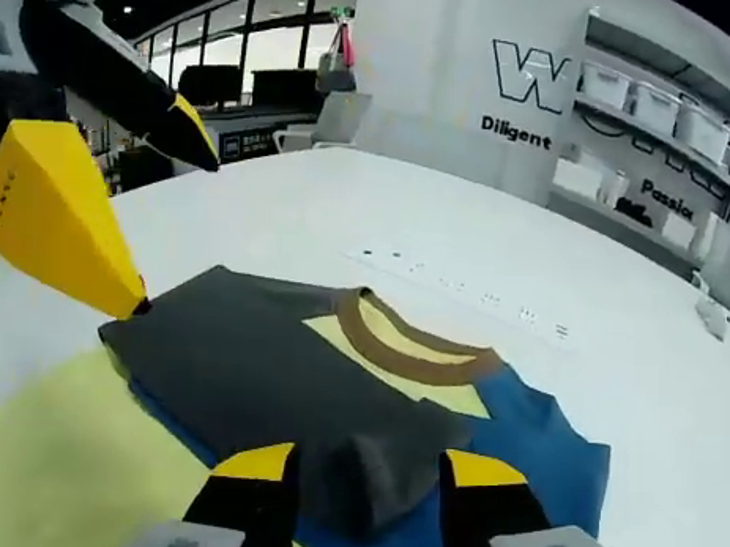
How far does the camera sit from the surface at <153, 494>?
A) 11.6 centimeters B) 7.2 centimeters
A) 11.6 centimeters
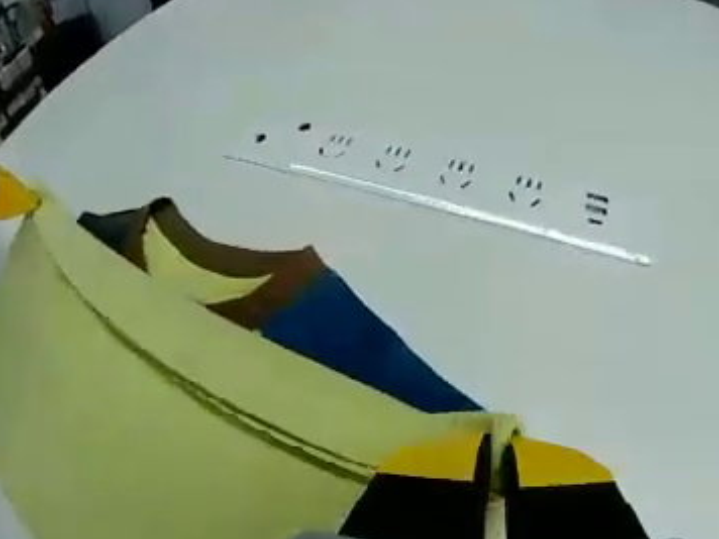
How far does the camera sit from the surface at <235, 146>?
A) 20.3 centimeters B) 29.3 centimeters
B) 29.3 centimeters
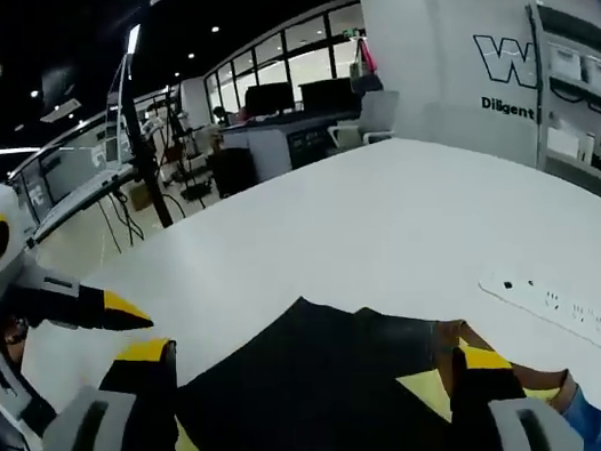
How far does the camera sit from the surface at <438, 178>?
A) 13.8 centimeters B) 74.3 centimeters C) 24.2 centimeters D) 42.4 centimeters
D) 42.4 centimeters
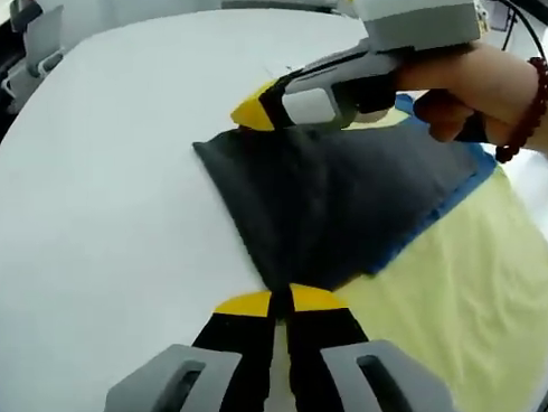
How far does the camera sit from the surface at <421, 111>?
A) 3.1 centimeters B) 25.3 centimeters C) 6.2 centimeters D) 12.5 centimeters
D) 12.5 centimeters
